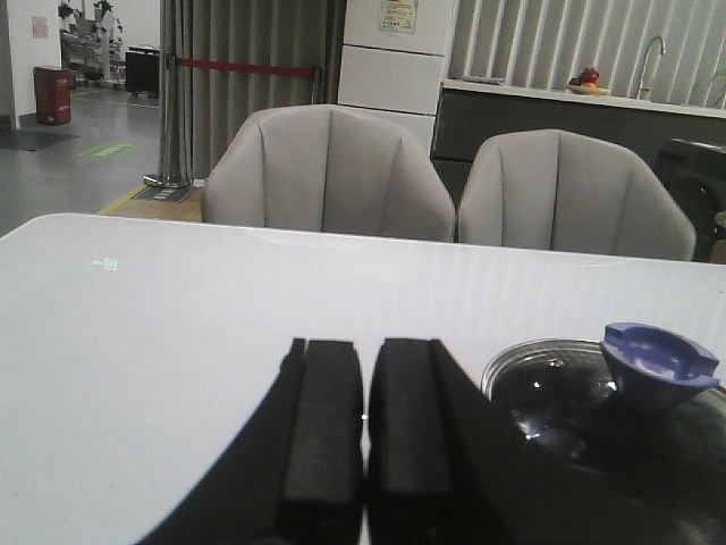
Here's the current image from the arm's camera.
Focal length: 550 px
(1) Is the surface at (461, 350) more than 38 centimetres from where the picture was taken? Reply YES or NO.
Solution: YES
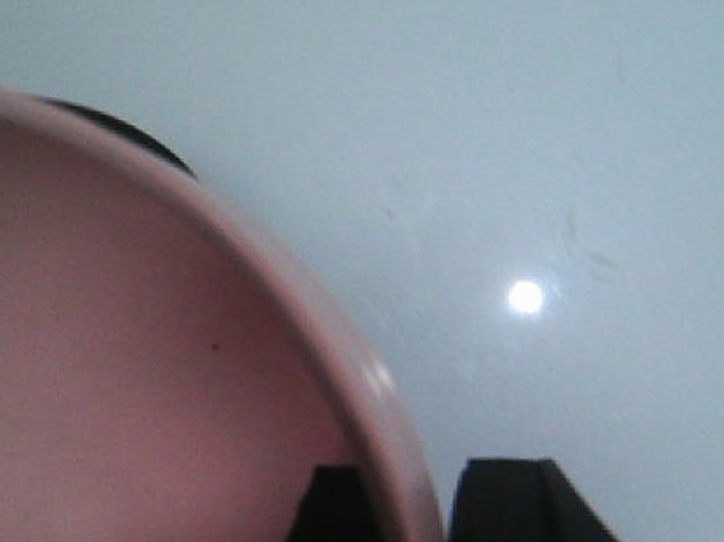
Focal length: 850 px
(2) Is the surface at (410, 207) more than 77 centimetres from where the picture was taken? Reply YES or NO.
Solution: NO
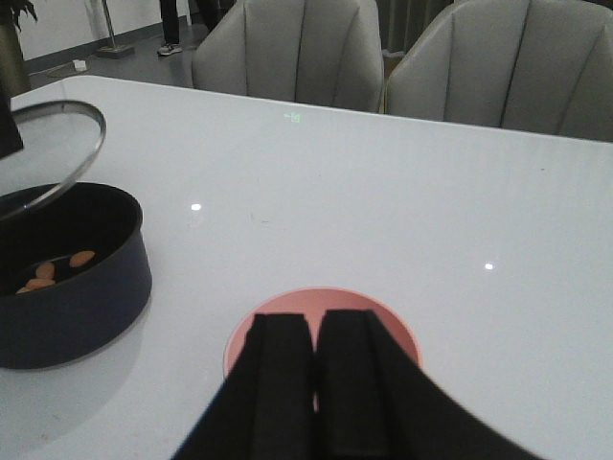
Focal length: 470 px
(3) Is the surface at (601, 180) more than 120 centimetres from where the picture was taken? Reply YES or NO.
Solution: NO
